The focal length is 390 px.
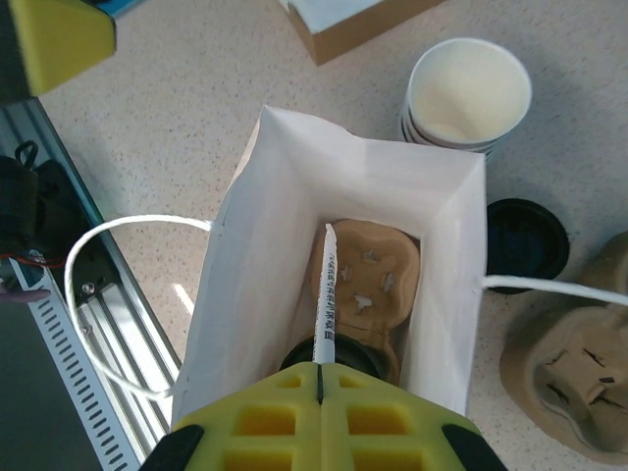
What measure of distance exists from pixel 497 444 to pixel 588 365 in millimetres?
121

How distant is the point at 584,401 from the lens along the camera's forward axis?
0.331m

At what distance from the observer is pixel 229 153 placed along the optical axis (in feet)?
1.600

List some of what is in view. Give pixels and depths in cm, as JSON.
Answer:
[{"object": "stiff white paper bag", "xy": [240, 255], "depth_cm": 22.4}, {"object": "takeout coffee", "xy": [365, 358], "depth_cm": 30.0}, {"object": "moulded brown pulp carrier", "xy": [378, 266], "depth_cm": 42.2}]

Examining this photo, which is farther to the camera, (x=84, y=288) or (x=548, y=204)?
(x=84, y=288)

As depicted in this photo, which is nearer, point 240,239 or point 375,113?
point 240,239

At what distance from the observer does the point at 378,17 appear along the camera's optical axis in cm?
46.1

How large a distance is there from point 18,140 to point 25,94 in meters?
0.511

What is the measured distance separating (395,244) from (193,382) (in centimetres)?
25.7

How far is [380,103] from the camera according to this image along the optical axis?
476mm

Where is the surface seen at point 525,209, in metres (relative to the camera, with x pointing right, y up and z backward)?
(0.209, 0.030, -0.379)

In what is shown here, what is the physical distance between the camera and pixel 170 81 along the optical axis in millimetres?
521

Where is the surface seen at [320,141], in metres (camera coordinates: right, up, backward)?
(0.003, 0.053, -0.210)

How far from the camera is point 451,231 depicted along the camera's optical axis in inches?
8.66

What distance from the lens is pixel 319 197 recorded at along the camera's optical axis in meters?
0.339

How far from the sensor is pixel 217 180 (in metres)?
0.482

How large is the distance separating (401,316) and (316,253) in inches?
4.24

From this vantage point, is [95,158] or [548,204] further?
[95,158]
